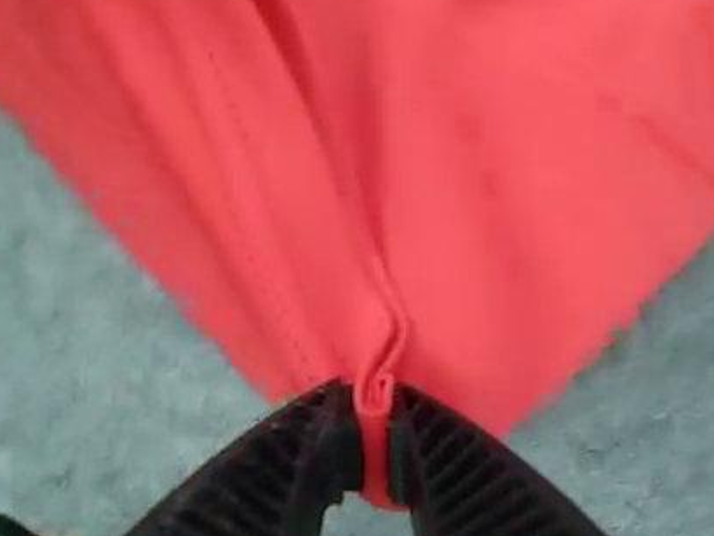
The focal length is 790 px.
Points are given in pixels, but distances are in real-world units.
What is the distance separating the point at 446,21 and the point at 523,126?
0.092 ft

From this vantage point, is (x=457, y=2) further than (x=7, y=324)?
No

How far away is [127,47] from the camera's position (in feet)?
0.531

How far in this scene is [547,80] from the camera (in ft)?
0.566

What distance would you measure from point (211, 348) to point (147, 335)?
1.5 centimetres

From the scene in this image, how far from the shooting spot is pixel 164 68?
0.535 ft

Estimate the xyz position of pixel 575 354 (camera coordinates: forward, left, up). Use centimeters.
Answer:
(18.3, -5.2, -2.0)

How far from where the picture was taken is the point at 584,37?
170 mm

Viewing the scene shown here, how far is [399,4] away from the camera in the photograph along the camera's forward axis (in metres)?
0.165

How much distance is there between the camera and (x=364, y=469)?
0.130 meters

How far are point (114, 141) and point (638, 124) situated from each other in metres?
0.114

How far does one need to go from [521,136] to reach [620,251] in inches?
1.40

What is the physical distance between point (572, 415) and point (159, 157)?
4.69 inches

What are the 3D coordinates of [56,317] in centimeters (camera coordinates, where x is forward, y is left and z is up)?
(19.1, 7.0, -1.2)

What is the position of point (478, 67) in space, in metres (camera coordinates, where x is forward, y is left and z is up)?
(0.171, -0.026, 0.043)

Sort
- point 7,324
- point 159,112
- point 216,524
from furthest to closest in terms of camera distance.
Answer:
point 7,324 → point 159,112 → point 216,524

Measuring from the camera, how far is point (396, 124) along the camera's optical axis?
0.171 m

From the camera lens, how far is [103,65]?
0.166 m

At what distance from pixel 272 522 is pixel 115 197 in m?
0.097

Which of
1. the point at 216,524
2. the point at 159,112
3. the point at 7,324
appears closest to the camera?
the point at 216,524

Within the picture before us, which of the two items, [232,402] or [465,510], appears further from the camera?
[232,402]

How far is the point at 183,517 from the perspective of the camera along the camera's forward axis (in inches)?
3.86

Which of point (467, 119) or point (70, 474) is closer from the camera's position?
point (467, 119)
